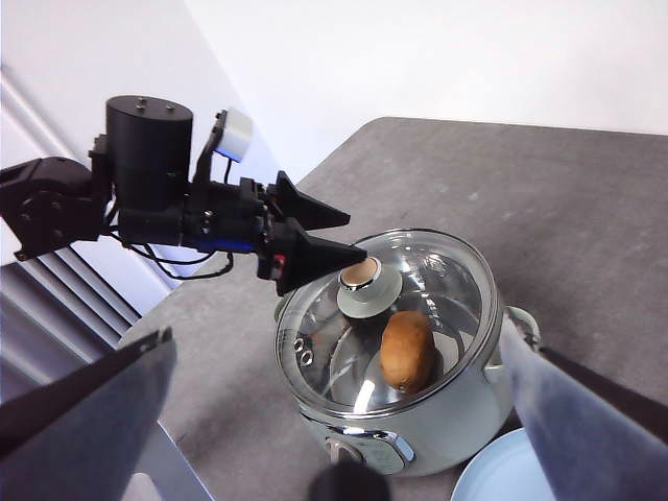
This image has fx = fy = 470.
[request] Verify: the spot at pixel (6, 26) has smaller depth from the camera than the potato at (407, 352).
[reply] no
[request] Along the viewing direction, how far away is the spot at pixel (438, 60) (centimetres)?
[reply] 91.5 centimetres
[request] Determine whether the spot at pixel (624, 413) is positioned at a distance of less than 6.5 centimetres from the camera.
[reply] no
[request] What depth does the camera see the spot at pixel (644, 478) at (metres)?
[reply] 0.081 metres
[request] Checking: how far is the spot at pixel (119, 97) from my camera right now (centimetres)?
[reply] 33.5 centimetres
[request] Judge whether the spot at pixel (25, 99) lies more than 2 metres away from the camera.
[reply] no
